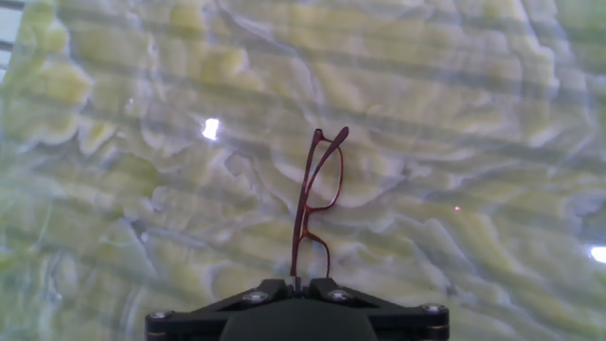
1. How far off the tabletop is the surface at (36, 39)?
0.000 metres.
